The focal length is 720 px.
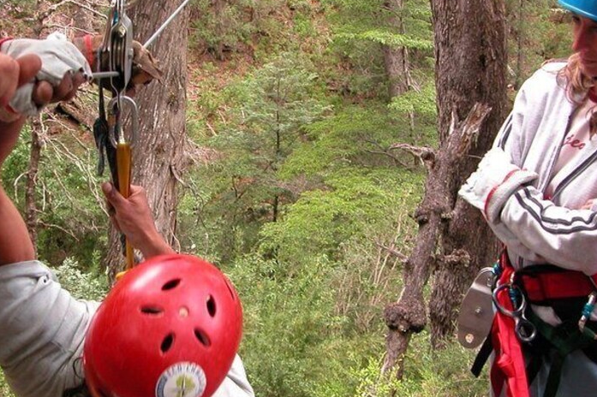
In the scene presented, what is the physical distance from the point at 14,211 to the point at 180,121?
191 inches

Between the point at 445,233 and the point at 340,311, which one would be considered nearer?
the point at 445,233

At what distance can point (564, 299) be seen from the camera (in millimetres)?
2185

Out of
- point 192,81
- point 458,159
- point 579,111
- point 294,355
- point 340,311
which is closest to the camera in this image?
point 579,111

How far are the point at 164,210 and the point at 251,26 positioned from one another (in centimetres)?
1694

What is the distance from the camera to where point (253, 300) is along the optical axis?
30.4 feet

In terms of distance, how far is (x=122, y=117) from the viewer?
7.10 ft

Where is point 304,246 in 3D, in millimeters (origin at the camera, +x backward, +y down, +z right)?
(-12051, 806, 100)

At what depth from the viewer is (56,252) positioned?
1391 centimetres

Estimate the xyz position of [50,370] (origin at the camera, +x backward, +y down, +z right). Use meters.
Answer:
(-1.81, 0.43, -0.62)

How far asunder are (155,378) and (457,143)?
15.8 feet

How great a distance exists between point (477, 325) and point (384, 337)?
5.84 metres

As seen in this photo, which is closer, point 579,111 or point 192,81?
point 579,111

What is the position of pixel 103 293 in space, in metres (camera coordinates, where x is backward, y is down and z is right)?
(-9.35, 1.23, -2.52)

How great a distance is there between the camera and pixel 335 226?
12032 millimetres

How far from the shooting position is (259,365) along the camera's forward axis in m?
7.45

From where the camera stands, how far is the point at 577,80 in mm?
2244

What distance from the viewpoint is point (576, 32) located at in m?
2.20

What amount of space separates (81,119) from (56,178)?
196cm

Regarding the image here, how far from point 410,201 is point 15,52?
10146mm

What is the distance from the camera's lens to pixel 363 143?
46.7 feet

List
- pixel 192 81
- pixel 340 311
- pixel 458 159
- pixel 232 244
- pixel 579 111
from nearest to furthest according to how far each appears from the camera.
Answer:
pixel 579 111
pixel 458 159
pixel 340 311
pixel 232 244
pixel 192 81

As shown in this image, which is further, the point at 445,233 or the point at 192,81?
the point at 192,81
